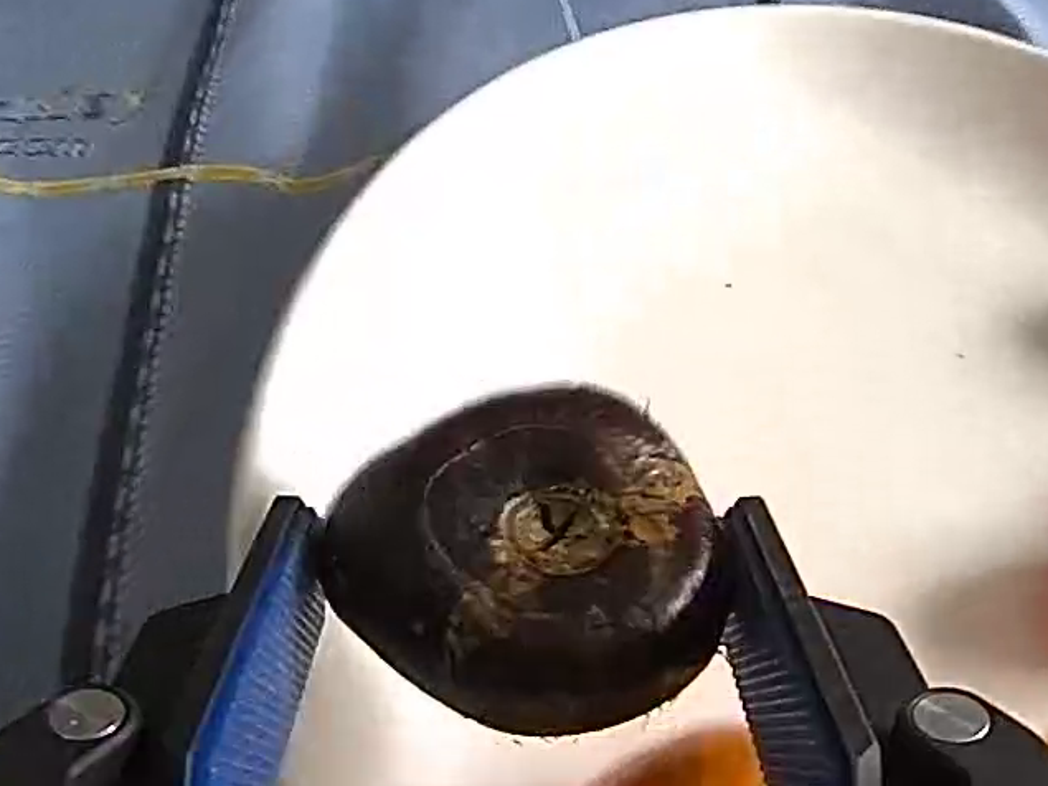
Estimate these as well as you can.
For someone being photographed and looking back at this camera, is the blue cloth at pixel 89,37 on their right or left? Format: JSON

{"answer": "right"}

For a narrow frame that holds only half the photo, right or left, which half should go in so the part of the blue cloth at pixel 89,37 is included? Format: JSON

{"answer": "left"}

